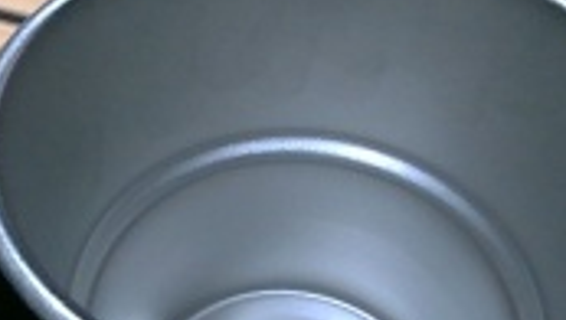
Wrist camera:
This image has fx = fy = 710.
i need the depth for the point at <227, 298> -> Maybe 127 millimeters.
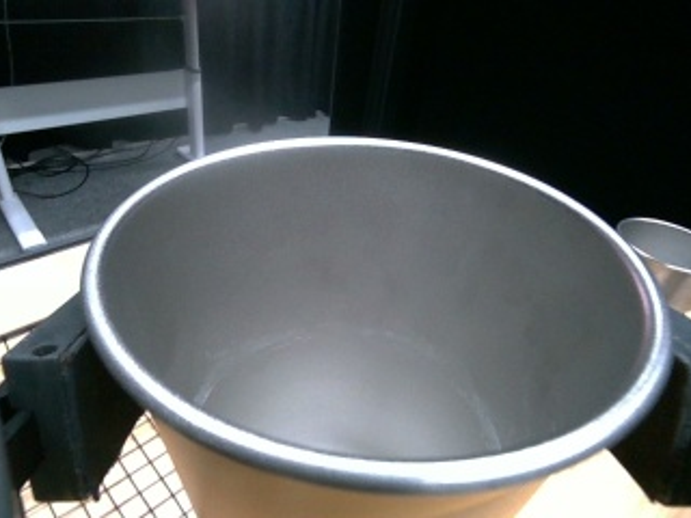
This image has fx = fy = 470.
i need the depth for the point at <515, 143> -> Maybe 1284 millimeters.
